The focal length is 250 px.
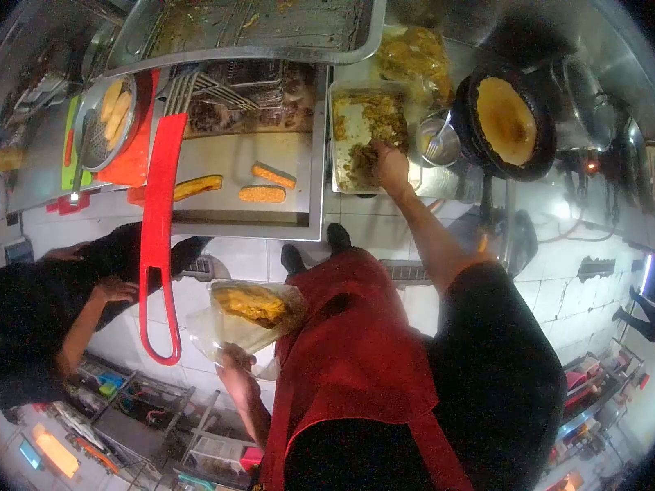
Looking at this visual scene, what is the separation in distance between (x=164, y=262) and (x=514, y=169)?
29.47 inches

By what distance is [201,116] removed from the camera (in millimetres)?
521

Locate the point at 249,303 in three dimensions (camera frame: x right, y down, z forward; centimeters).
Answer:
(-15.9, 11.8, 48.8)

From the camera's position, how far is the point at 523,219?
0.891 meters

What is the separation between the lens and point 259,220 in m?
0.547

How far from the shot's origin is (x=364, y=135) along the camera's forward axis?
0.645m

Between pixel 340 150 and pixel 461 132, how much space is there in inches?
13.24

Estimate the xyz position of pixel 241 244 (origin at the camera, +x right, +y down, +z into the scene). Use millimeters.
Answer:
(-509, -8, 1439)

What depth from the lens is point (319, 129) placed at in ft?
1.416

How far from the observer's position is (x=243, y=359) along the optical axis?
1.393 ft

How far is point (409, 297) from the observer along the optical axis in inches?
56.57

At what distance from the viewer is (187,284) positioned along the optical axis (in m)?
1.404

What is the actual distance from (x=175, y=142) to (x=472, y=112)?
0.629 meters

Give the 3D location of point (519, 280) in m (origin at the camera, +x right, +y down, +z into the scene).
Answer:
(1.468, 0.266, 1.506)

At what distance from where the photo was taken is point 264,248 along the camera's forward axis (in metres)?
1.405
